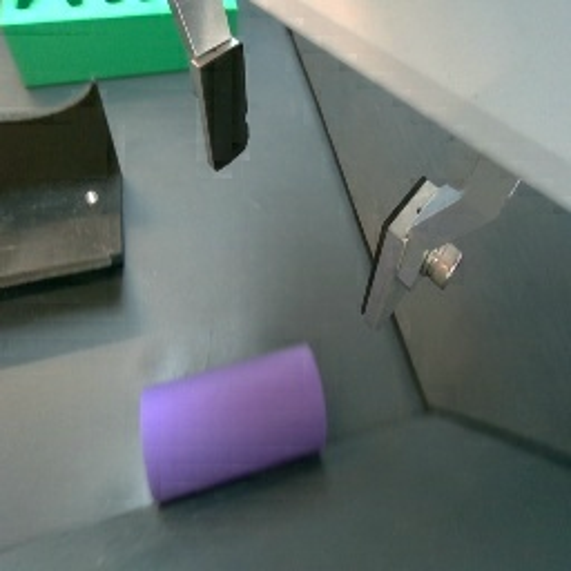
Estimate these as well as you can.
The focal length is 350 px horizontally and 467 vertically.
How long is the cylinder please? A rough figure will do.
10 centimeters

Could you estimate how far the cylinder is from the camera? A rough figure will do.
19 centimeters

